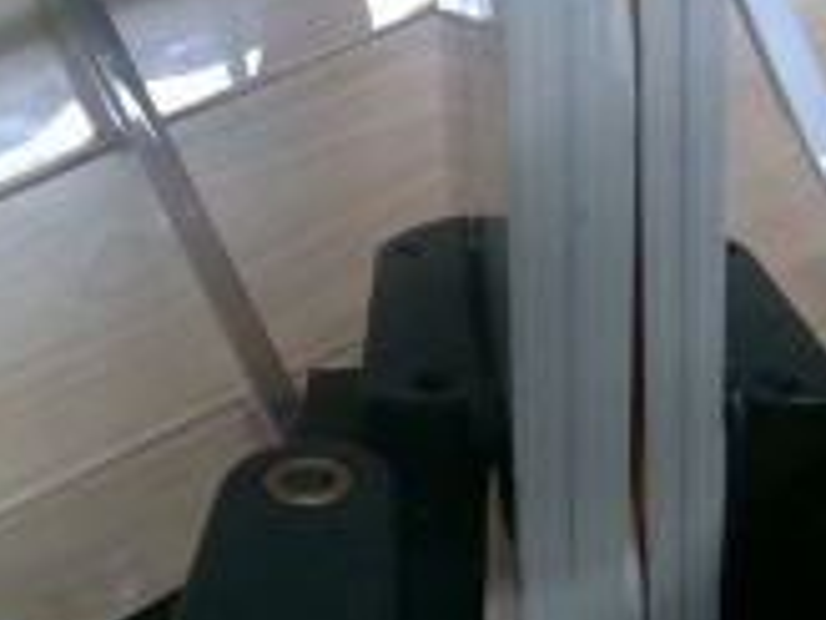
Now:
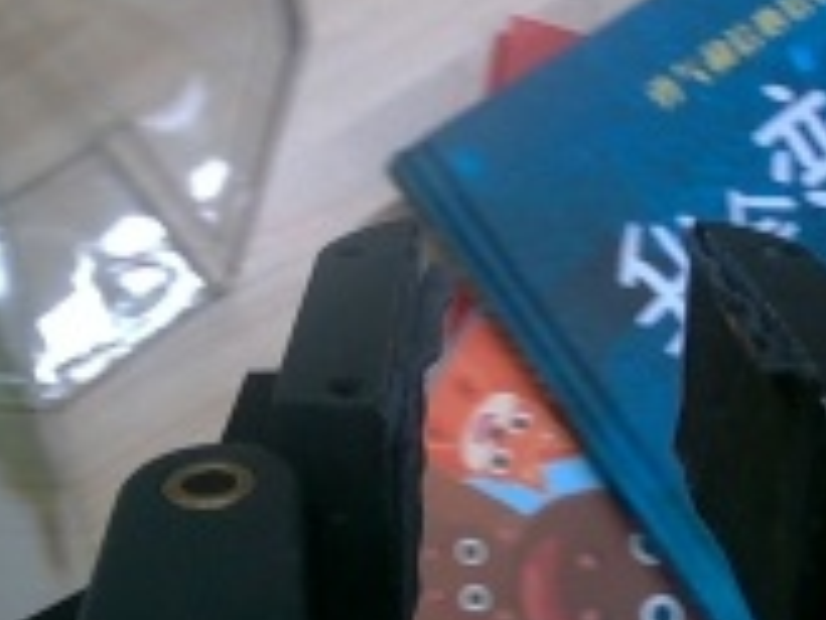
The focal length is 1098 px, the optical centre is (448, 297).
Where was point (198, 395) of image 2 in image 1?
hidden
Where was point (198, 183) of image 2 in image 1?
hidden
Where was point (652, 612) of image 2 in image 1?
out of view
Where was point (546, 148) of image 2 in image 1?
out of view
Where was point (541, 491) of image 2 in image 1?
out of view
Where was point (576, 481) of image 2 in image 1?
out of view
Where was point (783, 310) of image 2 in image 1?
on the gripper
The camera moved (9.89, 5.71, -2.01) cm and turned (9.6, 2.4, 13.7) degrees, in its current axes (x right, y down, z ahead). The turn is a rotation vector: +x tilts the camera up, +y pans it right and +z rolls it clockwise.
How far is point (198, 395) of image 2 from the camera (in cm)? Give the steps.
In image 1: hidden, so can't triangulate
Estimated depth ≈ 25.0 cm
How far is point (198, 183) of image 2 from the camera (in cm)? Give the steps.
In image 1: hidden, so can't triangulate
Estimated depth ≈ 26.1 cm
